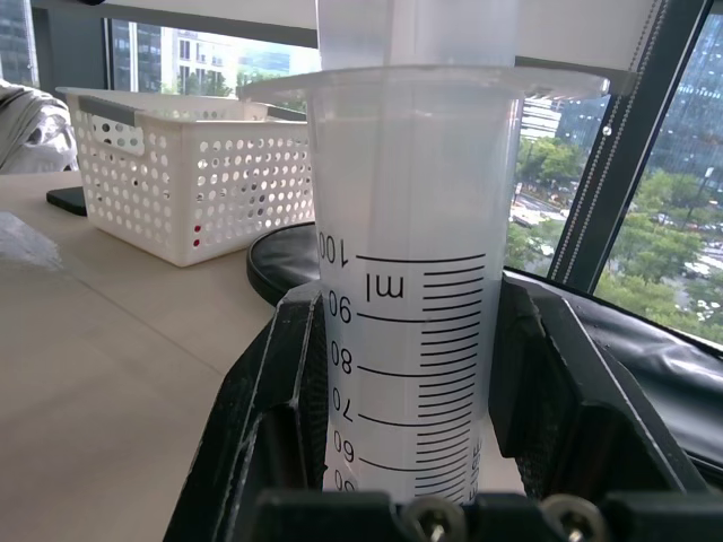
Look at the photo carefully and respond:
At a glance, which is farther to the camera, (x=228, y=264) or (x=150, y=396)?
(x=228, y=264)

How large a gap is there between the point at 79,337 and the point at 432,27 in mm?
296

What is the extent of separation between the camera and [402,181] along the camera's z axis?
6.9 centimetres

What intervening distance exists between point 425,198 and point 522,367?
3.1 cm

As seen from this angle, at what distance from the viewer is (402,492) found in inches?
3.43

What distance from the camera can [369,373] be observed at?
0.260 ft

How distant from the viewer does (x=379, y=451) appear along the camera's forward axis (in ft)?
0.28

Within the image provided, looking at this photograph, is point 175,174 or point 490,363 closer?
point 490,363

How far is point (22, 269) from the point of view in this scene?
0.34 metres

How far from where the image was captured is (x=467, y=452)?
0.09 m

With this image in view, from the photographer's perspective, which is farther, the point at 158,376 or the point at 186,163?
the point at 186,163

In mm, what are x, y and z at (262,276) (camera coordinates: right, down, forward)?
(-72, 3, 340)

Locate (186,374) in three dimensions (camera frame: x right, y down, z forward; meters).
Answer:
(-0.102, 0.062, 0.266)

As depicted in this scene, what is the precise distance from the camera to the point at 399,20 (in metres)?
0.07

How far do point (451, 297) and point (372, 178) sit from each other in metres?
0.02

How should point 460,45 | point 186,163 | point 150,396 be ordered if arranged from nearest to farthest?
point 460,45
point 150,396
point 186,163

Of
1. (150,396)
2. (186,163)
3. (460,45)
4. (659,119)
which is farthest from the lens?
(659,119)

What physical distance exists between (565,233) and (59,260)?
580mm

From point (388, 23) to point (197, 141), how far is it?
29.3 cm

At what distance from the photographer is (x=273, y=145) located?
391 mm

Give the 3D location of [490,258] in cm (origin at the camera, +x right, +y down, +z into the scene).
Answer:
(2.3, -0.2, 7.5)

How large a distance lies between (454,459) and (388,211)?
0.168 ft

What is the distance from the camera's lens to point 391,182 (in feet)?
0.23
